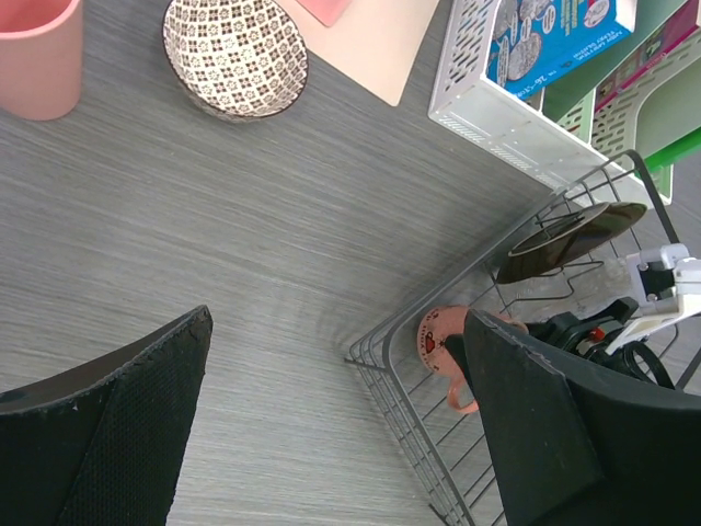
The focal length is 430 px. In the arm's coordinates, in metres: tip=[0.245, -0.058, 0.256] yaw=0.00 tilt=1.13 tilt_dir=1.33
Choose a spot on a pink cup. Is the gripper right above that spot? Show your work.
Pink cup: pixel (39, 30)
Where the gripper would land: (217, 336)
Gap right in the image: about -0.120 m
Gap up in the image: about 0.151 m
Image right, in the arm's axes = (cos(yaw), sin(yaw)) = (cos(0.00), sin(0.00)) = (1.000, 0.000)
Image up, in the arm's axes = (-sin(yaw), cos(yaw)) = (0.000, 1.000)
Move = gap right * image right + gap up * image up = -0.120 * (1.000, 0.000) + 0.151 * (0.000, 1.000) = (-0.120, 0.151) m
New position = tip + move = (0.245, -0.058) + (-0.120, 0.151) = (0.125, 0.093) m
Length of the move = sqrt((-0.120)^2 + 0.151^2) = 0.193 m
Lined up (within 0.02 m)? 0.193 >= 0.02, so no
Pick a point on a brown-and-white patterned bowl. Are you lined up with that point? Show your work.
Brown-and-white patterned bowl: pixel (234, 52)
Where the gripper would land: (217, 336)
Gap right in the image: about -0.003 m
Gap up in the image: about 0.252 m
Image right, in the arm's axes = (cos(yaw), sin(yaw)) = (cos(0.00), sin(0.00)) = (1.000, 0.000)
Image up, in the arm's axes = (-sin(yaw), cos(yaw)) = (0.000, 1.000)
Move = gap right * image right + gap up * image up = -0.003 * (1.000, 0.000) + 0.252 * (0.000, 1.000) = (-0.003, 0.252) m
New position = tip + move = (0.245, -0.058) + (-0.003, 0.252) = (0.242, 0.194) m
Length of the move = sqrt((-0.003)^2 + 0.252^2) = 0.252 m
Lined up (within 0.02 m)? 0.252 >= 0.02, so no
